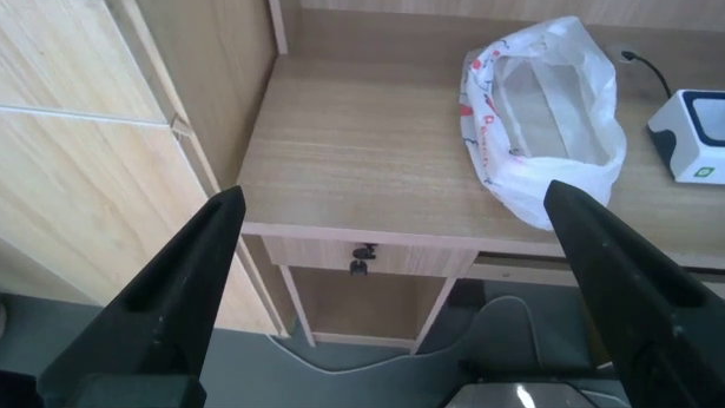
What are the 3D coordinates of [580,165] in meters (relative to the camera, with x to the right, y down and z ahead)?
(0.221, -0.038, 0.403)

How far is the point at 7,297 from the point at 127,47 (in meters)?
1.28

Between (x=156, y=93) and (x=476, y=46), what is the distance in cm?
52.6

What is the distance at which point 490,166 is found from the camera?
1.470 ft

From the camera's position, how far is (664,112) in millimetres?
541

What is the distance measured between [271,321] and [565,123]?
72.3 cm

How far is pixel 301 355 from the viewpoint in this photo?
1056 millimetres

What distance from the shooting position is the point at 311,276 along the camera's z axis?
91.3 centimetres

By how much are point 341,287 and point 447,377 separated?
1.202 feet

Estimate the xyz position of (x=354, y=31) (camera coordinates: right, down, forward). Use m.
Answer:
(-0.015, -0.301, 0.697)

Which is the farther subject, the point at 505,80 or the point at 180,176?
the point at 505,80

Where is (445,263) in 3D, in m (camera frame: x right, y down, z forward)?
(0.113, 0.084, 0.545)

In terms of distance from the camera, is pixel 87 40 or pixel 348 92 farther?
pixel 348 92

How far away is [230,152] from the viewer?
53.1 centimetres

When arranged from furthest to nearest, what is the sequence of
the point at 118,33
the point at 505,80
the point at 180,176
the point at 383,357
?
the point at 383,357 → the point at 505,80 → the point at 180,176 → the point at 118,33

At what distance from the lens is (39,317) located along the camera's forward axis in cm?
112.6

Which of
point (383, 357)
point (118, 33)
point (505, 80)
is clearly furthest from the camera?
point (383, 357)

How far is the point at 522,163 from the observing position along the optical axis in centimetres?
41.3

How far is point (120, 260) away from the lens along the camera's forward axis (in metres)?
0.71

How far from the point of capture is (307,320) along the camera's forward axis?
0.86m

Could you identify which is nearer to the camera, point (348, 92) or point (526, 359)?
point (348, 92)

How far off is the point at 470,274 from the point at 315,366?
63.6 cm

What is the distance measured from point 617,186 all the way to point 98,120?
61.9 cm
